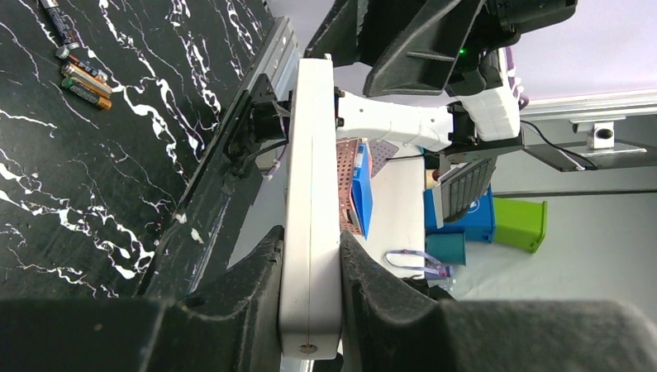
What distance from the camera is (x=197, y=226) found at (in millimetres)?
456

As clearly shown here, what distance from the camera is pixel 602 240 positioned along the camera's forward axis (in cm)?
263.5

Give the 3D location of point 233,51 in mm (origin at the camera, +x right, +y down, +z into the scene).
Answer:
(-148, -209, 551)

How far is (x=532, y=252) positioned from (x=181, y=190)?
9.389ft

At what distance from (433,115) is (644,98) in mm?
523

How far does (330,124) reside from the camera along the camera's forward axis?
0.526ft

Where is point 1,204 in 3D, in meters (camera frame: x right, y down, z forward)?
(-0.234, 0.013, 0.245)

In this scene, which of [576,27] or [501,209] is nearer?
[576,27]

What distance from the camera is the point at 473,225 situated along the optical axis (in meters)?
2.65

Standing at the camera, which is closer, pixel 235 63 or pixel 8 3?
pixel 8 3

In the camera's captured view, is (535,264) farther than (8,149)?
Yes

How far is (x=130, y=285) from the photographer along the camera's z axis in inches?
13.71

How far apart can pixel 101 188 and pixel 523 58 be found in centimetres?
79.2

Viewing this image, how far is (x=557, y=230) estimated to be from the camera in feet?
9.02

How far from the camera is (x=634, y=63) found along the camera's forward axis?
71.6cm

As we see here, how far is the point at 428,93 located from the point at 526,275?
281.0 centimetres

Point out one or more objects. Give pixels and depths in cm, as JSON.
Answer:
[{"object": "batteries", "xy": [87, 78], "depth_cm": 30.2}, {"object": "desk", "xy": [47, 192], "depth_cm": 27.5}]

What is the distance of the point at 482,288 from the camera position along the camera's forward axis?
260.2 cm
